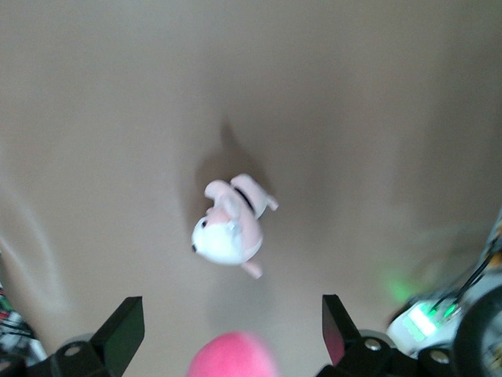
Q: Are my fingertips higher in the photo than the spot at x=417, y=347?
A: Yep.
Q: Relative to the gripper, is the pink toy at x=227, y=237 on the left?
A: Yep.
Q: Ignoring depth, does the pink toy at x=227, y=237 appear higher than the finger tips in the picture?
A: Yep.
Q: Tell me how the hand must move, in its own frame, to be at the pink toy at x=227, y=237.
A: 25 mm left / 50 mm down / 304 mm forward.
